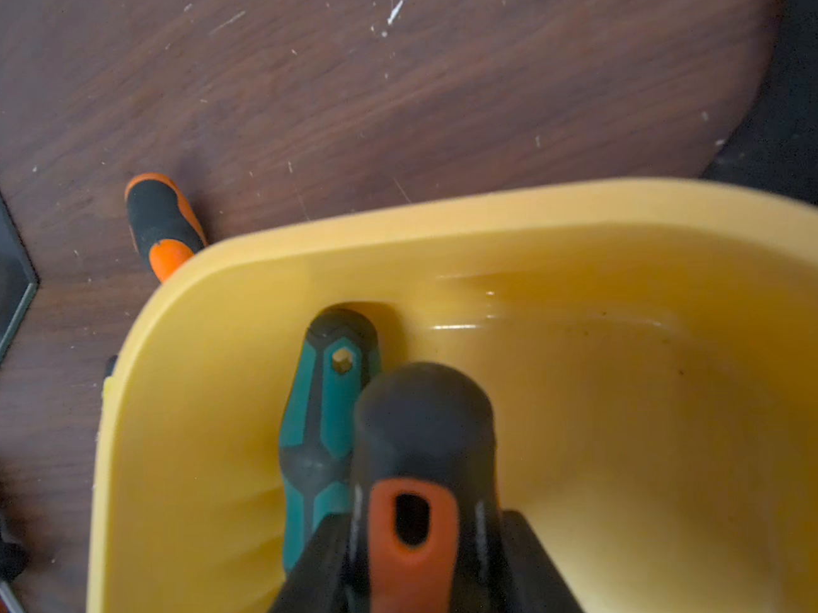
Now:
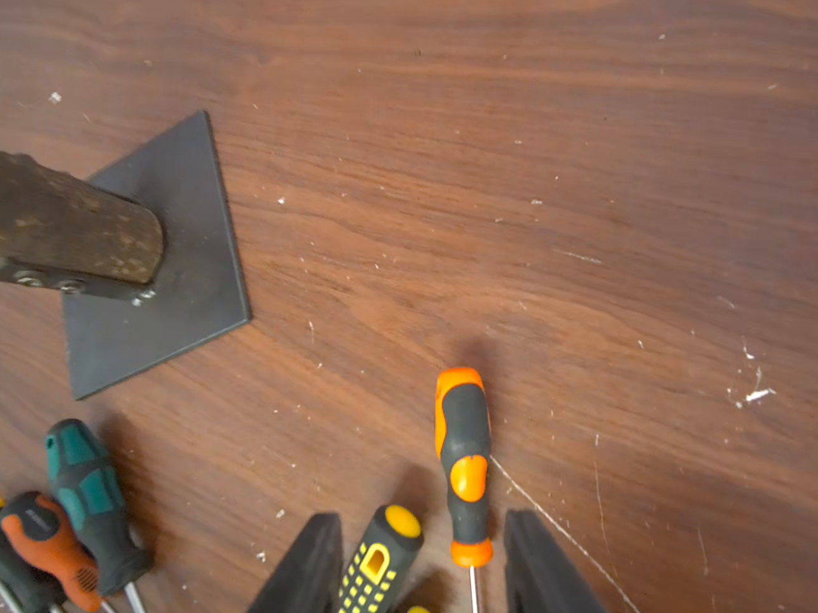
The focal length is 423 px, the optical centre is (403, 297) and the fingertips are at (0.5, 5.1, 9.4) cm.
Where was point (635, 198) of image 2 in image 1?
out of view
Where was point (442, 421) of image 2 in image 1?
[129, 223]
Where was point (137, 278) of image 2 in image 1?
out of view
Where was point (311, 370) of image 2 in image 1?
[85, 290]
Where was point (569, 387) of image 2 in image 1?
[256, 139]
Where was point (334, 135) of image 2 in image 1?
[52, 85]
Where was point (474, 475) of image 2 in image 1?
[168, 257]
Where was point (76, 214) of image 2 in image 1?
out of view
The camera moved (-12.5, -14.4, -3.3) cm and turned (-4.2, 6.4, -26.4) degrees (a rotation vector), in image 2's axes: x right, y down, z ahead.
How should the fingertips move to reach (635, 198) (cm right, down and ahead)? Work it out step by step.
In image 1: out of view, so can't triangulate
Depth by eye ≈ 21.0 cm
Right of the camera ≈ 11.5 cm
Down from the camera ≈ -4.6 cm
Offset = (right, down, depth) − fingertips = (11.5, -4.6, 21.0) − (0.5, 5.1, 9.4) = (11.0, -9.7, 11.6) cm
Would the fingertips close on that exact spot? no
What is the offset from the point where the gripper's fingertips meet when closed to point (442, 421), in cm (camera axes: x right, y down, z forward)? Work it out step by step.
In image 1: (129, 223)
Lens distortion: small
Corrected for the turn = (129, 223) rotated by (4.2, -6.4, 26.4) degrees = (127, 46)
Shift in y = 46 − 421 = -375 px
Pixels from centre = 46 − 297 = -251 px
Depth = (focal length × move down − pixels from centre × move ahead) ÷ shift = (423 × (-14.4) − (-251) × (-3.3)) ÷ (-375) = (-6091.2 − 828.3) ÷ (-375) = -6919.5 ÷ (-375) = 18.5 cm
Right of the camera ≈ 1.7 cm
Down from the camera ≈ 5.1 cm
Offset = (right, down, depth) − fingertips = (1.7, 5.1, 18.5) − (0.5, 5.1, 9.4) = (1.2, 0.0, 9.1) cm
Would the fingertips close on that exact spot? no
